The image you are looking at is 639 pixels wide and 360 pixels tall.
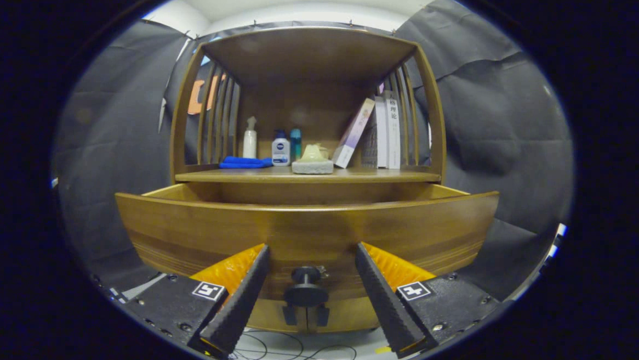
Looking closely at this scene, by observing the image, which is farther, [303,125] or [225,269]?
[303,125]

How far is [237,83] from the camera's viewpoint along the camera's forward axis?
51.7 cm

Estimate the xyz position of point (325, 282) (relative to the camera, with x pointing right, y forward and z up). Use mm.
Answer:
(7, 155, -123)

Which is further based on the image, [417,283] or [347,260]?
[347,260]

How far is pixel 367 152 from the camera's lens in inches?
22.20

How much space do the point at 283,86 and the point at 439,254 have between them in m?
0.725

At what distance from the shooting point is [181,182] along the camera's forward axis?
0.277 metres

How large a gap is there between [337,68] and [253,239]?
1.935 feet

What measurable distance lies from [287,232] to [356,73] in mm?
606

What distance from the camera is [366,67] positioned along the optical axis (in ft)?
1.434

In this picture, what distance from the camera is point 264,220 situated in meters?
0.138

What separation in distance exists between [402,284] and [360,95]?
27.44 inches

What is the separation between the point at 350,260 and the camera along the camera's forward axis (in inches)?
5.97

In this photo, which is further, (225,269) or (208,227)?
(208,227)

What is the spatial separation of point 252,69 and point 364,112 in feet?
1.311

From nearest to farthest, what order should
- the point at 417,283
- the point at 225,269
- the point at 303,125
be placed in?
the point at 417,283 → the point at 225,269 → the point at 303,125

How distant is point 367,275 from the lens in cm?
10.8

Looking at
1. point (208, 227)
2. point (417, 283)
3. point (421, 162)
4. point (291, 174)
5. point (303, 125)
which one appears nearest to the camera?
point (417, 283)

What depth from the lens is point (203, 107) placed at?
336 millimetres

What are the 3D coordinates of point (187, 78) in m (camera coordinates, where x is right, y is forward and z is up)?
(-0.290, 0.233, 0.254)

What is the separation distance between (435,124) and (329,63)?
1.242 ft

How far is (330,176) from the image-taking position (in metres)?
0.283

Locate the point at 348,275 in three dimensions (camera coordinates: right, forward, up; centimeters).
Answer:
(3.0, 15.5, -11.4)
